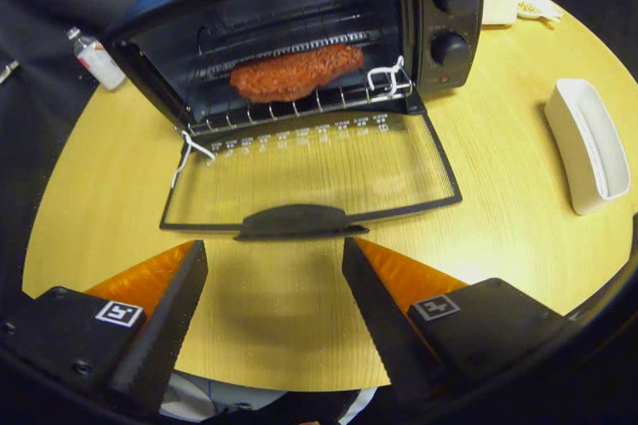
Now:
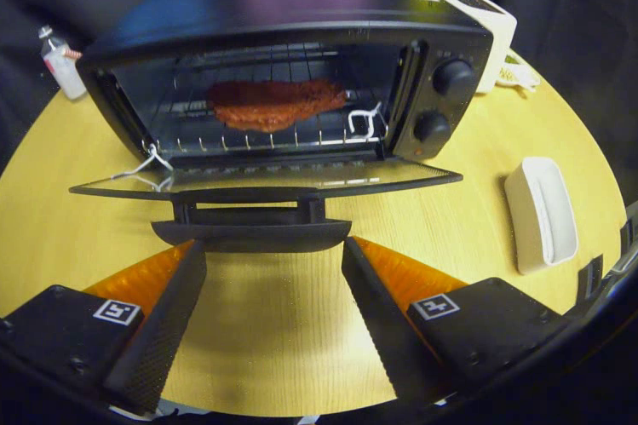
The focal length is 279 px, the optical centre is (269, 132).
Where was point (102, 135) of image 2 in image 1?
[142, 116]
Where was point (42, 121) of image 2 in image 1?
[85, 116]
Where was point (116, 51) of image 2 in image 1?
[132, 20]
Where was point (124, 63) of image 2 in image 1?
[143, 31]
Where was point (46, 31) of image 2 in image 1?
[74, 32]
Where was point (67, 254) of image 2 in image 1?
[116, 226]
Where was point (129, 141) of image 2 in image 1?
[167, 110]
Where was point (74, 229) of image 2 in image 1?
[122, 202]
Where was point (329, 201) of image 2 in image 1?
[365, 140]
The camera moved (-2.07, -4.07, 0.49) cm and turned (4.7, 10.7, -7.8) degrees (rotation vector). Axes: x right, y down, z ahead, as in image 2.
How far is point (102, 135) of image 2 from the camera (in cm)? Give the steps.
Match in image 1: (142, 116)
Lens distortion: too large to triangulate
Depth by eye: about 40.1 cm
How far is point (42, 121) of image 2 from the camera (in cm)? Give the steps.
Match in image 1: (85, 116)
Lens distortion: too large to triangulate
Depth by eye: about 49.9 cm
